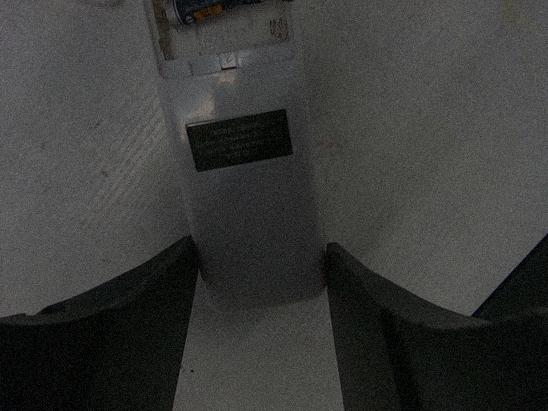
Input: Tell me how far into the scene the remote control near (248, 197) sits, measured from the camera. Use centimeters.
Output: Looks like 13.1 centimetres.
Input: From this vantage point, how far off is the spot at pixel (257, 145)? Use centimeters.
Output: Close to 12.5 centimetres.
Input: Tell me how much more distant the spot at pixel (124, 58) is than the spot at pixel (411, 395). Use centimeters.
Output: That's about 6.9 centimetres.
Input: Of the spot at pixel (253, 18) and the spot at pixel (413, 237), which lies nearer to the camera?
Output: The closer one is the spot at pixel (253, 18).
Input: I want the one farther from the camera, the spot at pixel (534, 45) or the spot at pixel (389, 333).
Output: I think the spot at pixel (534, 45).
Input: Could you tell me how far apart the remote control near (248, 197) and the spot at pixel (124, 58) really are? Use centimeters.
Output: They're about 7.2 centimetres apart.
